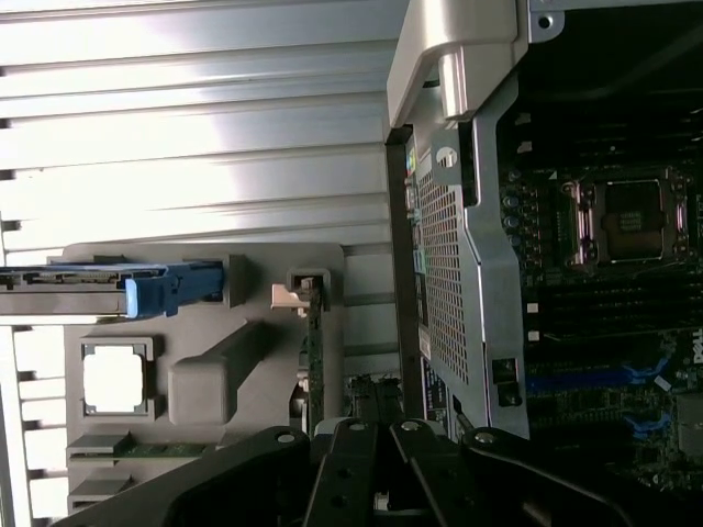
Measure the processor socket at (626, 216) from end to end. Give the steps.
Physical size ≈ 8.5 cm
Opposite edges: (573, 221), (685, 212)
Apparent size = sqrt((685 - 573)^2 + (221 - 212)^2) = 112 px
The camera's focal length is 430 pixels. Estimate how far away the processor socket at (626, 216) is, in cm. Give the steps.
Distance from the camera = focal length * physical size / apparent size = 430 * 8.5 / 112 = 32.6 cm
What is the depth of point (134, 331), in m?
0.335
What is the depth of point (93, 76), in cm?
33.7
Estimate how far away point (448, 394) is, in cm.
32.6
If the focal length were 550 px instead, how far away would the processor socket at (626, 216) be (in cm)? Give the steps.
Distance from the camera = focal length * physical size / apparent size = 550 * 8.5 / 112 = 41.7 cm
